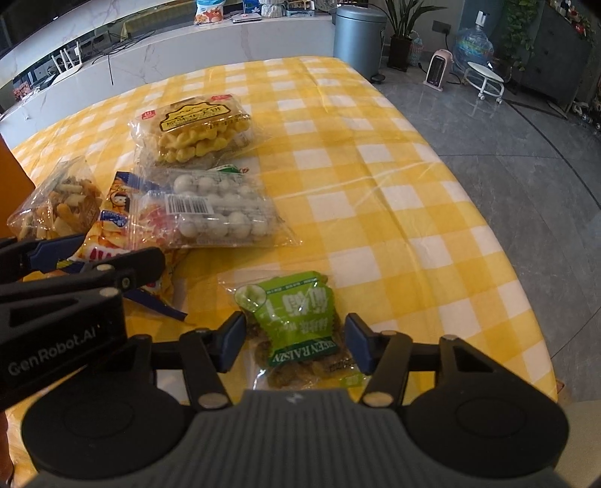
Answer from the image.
Distance from the spot at (224, 255) to the green raisin packet at (297, 323)?
=> roughly 8.8 centimeters
Roughly how far is the spot at (400, 51) from the spot at (382, 254) in the actual scene?
=> roughly 169.9 centimeters
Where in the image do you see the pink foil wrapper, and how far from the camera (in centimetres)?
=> not in the image
